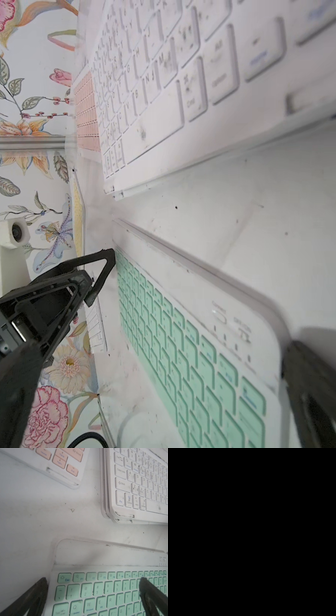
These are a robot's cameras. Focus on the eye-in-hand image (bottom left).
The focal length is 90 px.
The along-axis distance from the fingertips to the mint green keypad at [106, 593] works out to 15 mm.
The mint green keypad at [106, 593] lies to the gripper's right.
